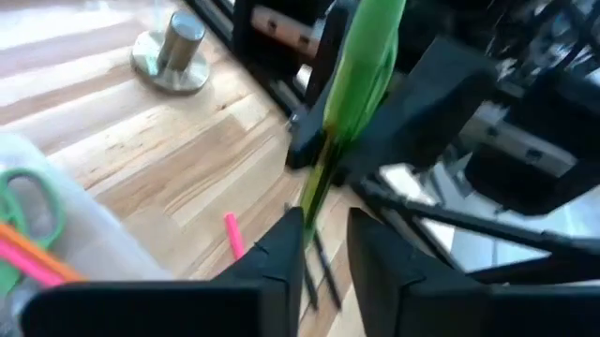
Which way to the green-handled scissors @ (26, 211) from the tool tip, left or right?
left

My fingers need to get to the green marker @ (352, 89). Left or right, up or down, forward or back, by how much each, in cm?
right: 0.4, up: 4.8 and back: 0.5

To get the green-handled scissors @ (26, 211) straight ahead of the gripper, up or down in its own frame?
down

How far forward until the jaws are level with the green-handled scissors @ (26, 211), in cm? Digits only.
13.2

